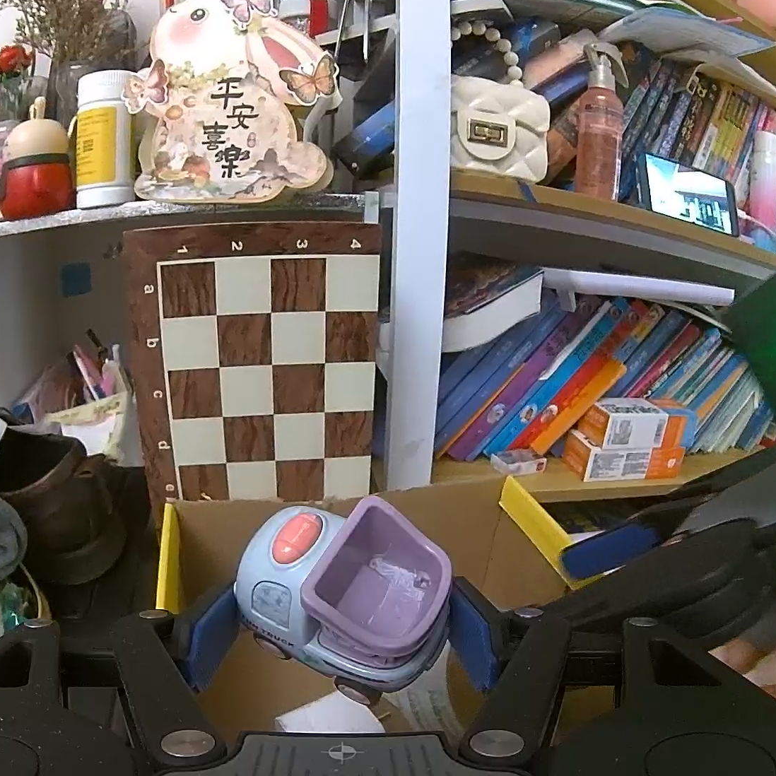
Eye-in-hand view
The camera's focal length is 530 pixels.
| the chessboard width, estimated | 14.4 cm |
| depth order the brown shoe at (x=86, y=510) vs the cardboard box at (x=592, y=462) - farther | the cardboard box |
